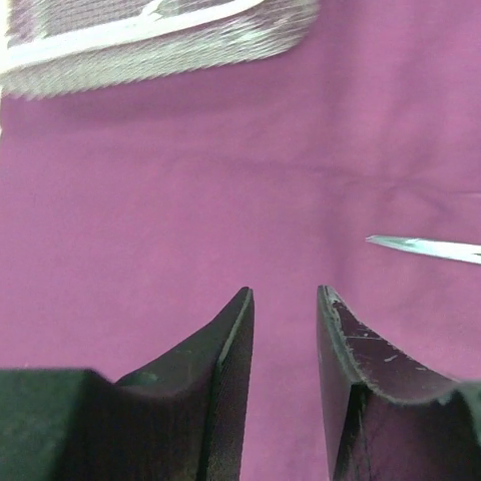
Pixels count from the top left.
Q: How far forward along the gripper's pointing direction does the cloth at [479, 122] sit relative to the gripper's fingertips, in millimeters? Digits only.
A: 110
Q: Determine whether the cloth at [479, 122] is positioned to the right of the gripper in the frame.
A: yep
